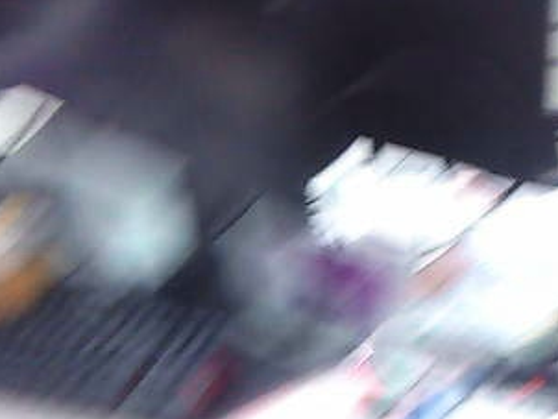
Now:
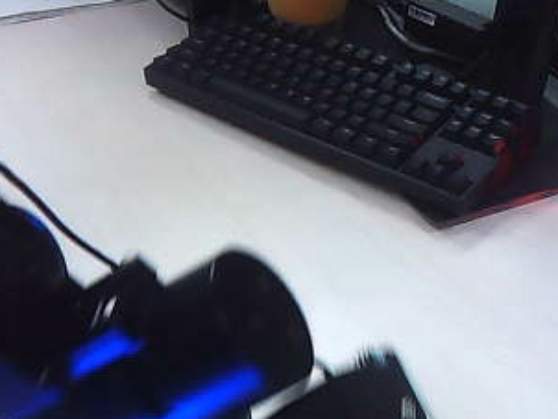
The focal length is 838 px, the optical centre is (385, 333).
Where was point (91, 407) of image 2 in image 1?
moved
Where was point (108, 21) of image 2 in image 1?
out of view
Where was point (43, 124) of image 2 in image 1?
out of view
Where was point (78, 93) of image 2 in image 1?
out of view
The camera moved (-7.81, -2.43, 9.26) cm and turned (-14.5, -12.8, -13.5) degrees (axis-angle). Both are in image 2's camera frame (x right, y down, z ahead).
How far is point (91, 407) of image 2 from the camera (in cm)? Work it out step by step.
In image 1: it moved, so can't triangulate
Depth by eye ≈ 31.4 cm
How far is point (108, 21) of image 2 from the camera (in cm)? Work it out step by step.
In image 1: out of view, so can't triangulate
Depth by eye ≈ 92.9 cm
